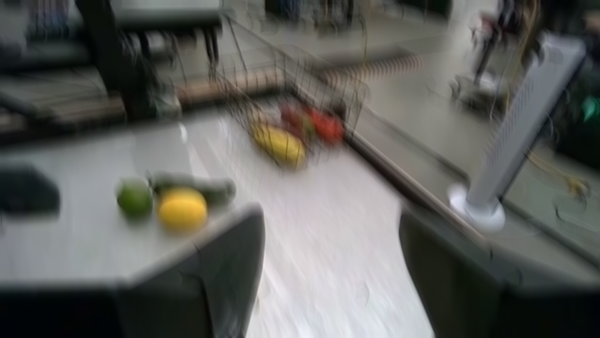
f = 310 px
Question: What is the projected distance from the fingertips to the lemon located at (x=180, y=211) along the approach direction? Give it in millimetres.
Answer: 280 mm

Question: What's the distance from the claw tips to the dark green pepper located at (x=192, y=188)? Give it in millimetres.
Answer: 402 mm

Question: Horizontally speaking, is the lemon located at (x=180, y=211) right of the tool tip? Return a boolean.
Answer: false

